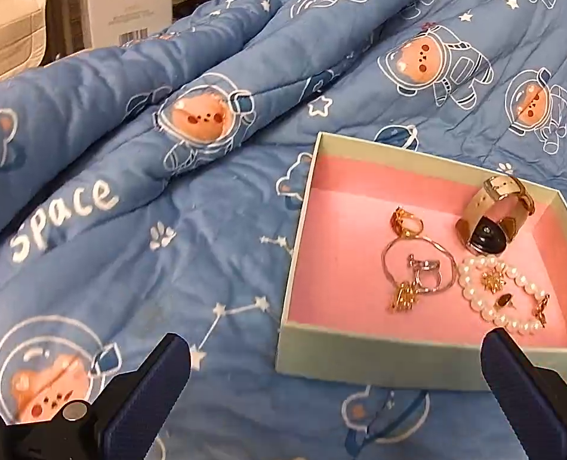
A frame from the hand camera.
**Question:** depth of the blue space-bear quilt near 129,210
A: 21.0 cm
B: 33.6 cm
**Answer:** A

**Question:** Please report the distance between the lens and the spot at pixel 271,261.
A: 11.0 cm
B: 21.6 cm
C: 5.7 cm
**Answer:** B

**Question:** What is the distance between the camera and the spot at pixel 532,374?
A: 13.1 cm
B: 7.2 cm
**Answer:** B

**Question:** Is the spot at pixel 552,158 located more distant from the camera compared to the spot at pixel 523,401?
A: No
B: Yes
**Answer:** B

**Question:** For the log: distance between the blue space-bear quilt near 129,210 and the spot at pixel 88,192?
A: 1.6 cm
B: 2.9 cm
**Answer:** B

